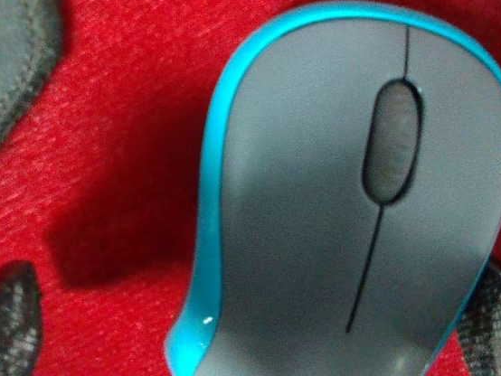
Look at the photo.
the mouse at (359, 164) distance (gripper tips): 0.04 metres
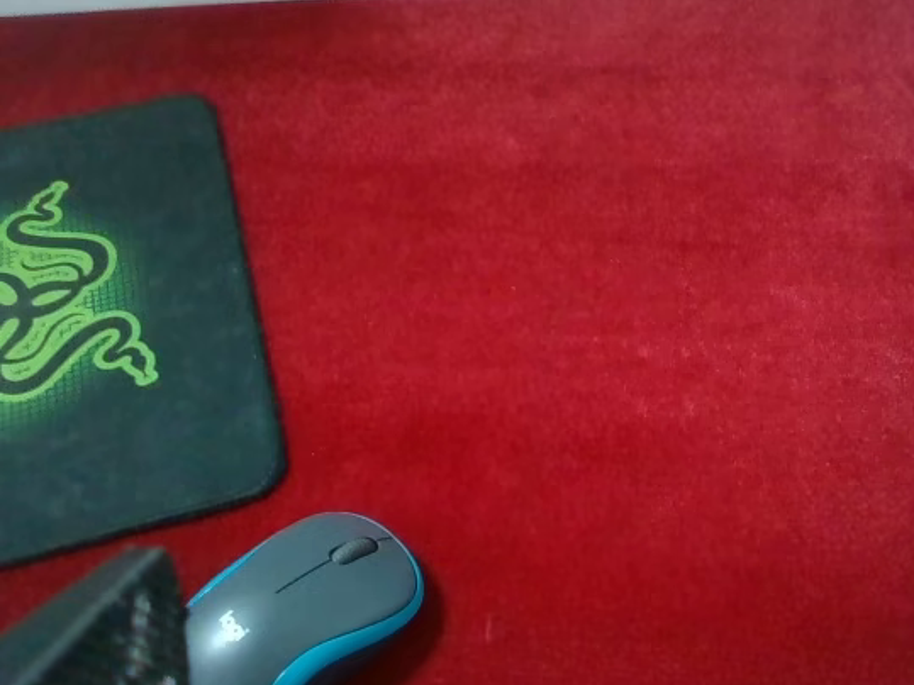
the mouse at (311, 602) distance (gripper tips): 0.25 metres
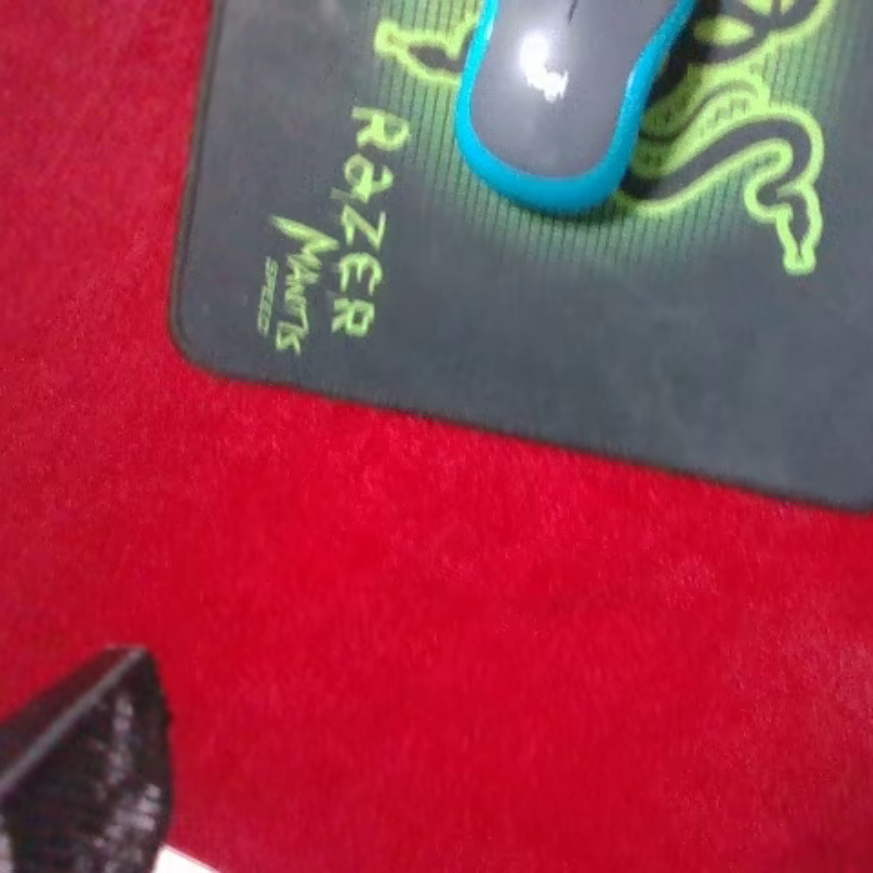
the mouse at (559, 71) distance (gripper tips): 0.23 metres
